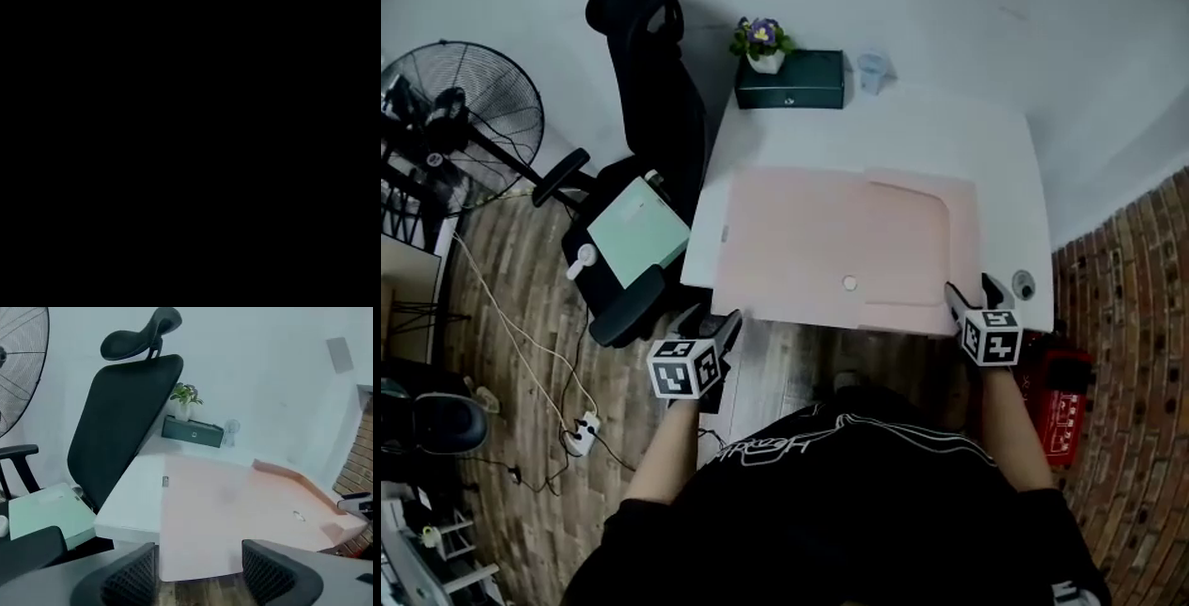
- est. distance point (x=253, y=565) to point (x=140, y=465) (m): 0.254
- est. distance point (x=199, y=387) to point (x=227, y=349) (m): 0.226
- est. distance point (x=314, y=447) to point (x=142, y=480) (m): 1.038
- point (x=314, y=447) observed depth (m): 0.728
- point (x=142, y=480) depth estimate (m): 0.224
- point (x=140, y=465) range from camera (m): 0.275
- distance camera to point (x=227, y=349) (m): 0.576
